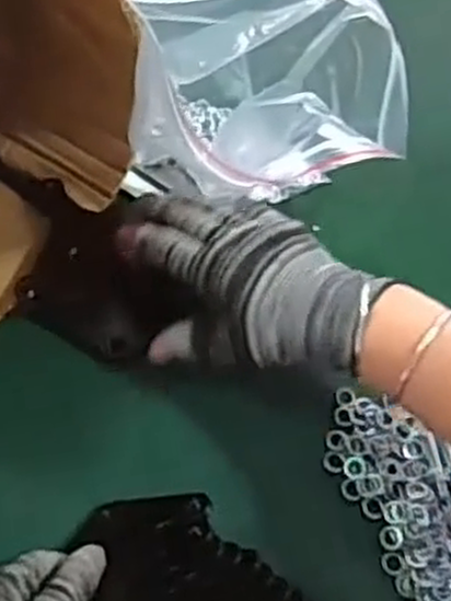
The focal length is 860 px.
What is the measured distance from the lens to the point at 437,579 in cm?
49.9

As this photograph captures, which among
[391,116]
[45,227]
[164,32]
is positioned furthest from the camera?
[45,227]

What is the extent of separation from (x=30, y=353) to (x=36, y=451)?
0.195 feet

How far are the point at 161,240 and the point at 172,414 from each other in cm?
10.2

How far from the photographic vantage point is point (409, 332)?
45.0 cm

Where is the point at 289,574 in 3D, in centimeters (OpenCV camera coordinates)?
(3.3, 14.3, 49.5)

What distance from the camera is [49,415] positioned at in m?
0.513

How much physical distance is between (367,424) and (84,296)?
0.610 ft

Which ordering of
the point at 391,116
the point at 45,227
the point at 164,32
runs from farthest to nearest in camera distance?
the point at 45,227
the point at 164,32
the point at 391,116

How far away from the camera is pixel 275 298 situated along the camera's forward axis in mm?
473

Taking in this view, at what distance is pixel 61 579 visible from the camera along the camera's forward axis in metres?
0.434

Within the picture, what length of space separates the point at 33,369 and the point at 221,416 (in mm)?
115

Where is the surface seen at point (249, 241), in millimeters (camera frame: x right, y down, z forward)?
(13, -34, 493)

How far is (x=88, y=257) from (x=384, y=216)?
0.214 meters

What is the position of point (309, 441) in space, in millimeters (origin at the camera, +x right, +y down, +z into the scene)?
(48, 80, 529)

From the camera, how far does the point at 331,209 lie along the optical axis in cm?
61.4

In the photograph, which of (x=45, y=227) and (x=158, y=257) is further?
(x=45, y=227)

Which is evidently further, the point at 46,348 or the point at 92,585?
the point at 46,348

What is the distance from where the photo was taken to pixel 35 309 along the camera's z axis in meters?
0.538

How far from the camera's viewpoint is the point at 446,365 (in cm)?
44.1

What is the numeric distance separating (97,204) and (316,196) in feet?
0.507

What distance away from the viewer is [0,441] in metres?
0.502
